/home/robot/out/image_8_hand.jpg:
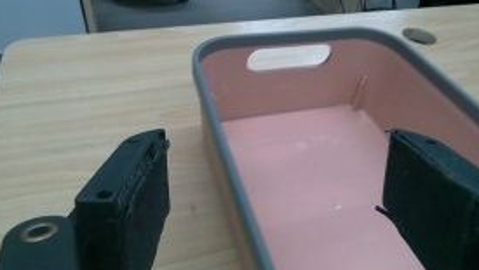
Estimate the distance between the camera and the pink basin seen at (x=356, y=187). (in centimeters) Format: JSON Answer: {"answer_cm": 32.1}
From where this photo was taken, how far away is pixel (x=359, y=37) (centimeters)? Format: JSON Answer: {"answer_cm": 35.3}
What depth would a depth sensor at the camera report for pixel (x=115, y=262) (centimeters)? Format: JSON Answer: {"answer_cm": 7.0}
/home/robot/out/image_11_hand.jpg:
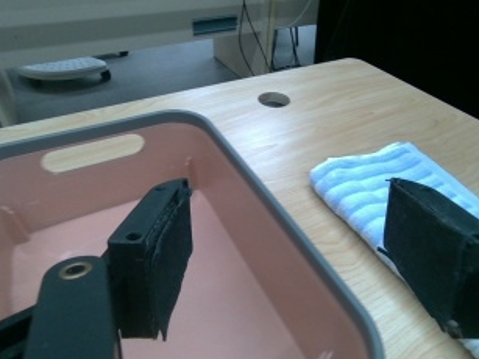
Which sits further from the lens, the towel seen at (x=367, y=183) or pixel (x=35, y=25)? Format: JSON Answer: {"answer": "pixel (x=35, y=25)"}
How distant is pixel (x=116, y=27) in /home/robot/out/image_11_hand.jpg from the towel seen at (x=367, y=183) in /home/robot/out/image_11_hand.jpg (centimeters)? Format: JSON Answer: {"answer_cm": 126.8}
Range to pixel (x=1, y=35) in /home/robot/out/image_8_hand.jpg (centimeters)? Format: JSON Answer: {"answer_cm": 127.2}
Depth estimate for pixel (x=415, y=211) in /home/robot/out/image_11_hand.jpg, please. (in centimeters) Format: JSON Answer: {"answer_cm": 8.4}
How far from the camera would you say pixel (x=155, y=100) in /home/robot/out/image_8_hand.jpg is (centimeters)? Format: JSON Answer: {"answer_cm": 39.2}
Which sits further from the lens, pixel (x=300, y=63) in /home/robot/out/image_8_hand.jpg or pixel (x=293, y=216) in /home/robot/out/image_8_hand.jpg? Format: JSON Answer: {"answer": "pixel (x=300, y=63) in /home/robot/out/image_8_hand.jpg"}
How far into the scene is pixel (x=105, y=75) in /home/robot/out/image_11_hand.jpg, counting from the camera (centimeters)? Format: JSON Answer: {"answer_cm": 182.6}
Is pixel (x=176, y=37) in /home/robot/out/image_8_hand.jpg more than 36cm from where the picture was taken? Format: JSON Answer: {"answer": true}
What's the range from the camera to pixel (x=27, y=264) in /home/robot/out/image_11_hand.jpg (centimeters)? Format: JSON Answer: {"answer_cm": 28.3}
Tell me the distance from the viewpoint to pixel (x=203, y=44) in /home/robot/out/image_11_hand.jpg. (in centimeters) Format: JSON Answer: {"answer_cm": 225.6}
